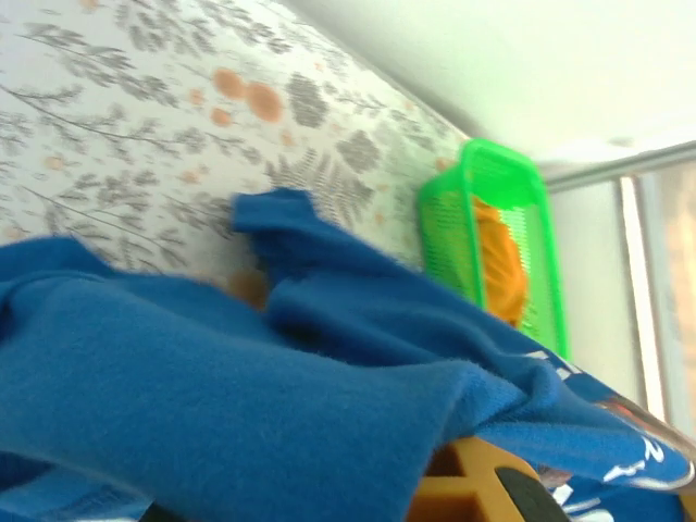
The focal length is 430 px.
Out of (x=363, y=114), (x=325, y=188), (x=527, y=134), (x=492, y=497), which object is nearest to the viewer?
(x=492, y=497)

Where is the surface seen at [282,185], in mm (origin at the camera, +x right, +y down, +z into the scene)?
(-62, -77, 433)

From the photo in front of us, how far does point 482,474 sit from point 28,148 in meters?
0.34

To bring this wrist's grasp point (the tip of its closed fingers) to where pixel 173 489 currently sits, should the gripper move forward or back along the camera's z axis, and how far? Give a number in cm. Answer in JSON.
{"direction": "back", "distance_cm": 3.4}

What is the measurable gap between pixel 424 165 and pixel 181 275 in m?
0.40

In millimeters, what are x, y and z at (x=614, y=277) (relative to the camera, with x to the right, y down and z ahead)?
(536, 33, 837)

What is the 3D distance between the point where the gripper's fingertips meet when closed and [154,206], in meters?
0.30

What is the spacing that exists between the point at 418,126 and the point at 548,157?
0.36 metres

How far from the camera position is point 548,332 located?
2.200 ft

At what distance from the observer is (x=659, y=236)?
790mm

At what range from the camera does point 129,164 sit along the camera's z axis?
33.0cm

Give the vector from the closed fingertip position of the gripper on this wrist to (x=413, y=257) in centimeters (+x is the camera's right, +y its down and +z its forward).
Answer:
(9.2, -4.0, 48.1)

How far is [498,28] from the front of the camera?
0.53 meters

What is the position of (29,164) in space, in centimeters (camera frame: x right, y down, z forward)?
(-21.0, -6.5, 28.4)

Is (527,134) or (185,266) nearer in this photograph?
(185,266)

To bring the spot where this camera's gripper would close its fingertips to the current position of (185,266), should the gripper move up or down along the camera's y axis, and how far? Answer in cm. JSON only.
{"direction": "up", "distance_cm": 3.0}

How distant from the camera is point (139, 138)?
1.106 ft

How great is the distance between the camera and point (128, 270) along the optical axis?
318 mm

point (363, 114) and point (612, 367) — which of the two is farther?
point (612, 367)

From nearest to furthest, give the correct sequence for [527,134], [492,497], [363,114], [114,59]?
1. [492,497]
2. [114,59]
3. [363,114]
4. [527,134]

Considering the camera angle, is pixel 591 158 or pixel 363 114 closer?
pixel 363 114

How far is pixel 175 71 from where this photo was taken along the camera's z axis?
36.7cm

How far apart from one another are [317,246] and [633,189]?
0.79 meters

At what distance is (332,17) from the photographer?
528mm

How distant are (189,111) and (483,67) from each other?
16.96 inches

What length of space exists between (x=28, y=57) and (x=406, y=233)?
421 millimetres

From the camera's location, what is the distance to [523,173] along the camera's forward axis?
0.66m
